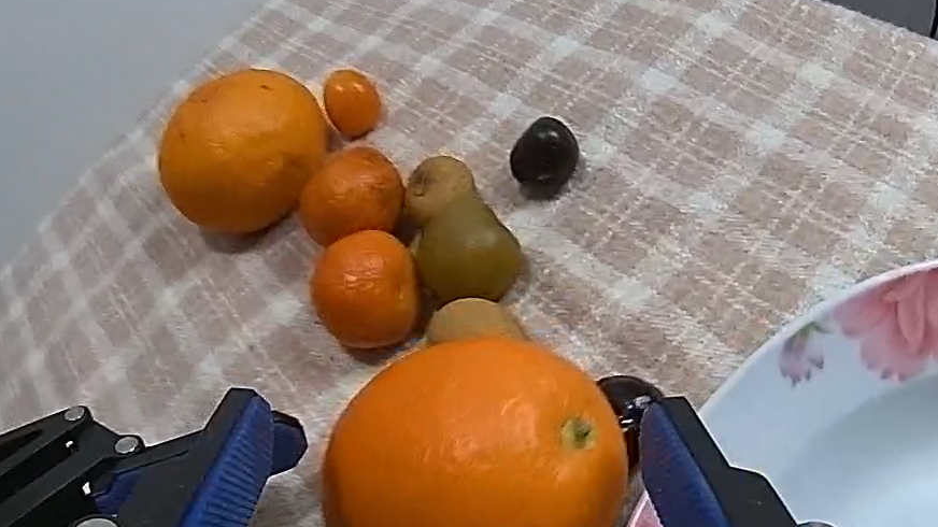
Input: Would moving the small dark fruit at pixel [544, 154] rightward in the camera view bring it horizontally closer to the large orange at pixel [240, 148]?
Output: No
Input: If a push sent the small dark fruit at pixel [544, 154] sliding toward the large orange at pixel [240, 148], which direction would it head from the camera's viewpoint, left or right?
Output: Left
